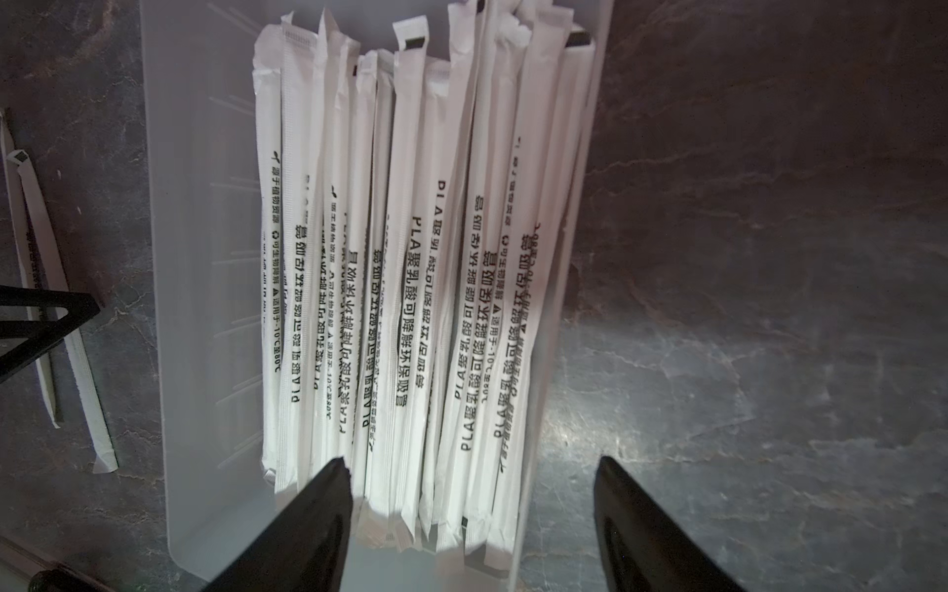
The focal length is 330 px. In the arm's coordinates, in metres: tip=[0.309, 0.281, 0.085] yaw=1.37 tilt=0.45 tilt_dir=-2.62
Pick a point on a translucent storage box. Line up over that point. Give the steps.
Translucent storage box: pixel (199, 38)
Going straight down, the gripper lands at: (511, 390)
Error right in the image ~ -0.137 m
Error up in the image ~ 0.148 m
Image right, in the arm's axes = (cos(yaw), sin(yaw)) = (cos(1.37), sin(1.37)) = (0.199, 0.980)
Image up, in the arm's axes = (-sin(yaw), cos(yaw)) = (-0.980, 0.199)
Move = error right * image right + error up * image up = -0.137 * (0.199, 0.980) + 0.148 * (-0.980, 0.199) = (-0.172, -0.105) m
Goal = tip + move = (0.309, 0.281) + (-0.172, -0.105) = (0.137, 0.176) m
Length of the move = sqrt((-0.172)**2 + (-0.105)**2) = 0.202 m
Lined up already (within 0.02 m)? 0.202 >= 0.02, so no
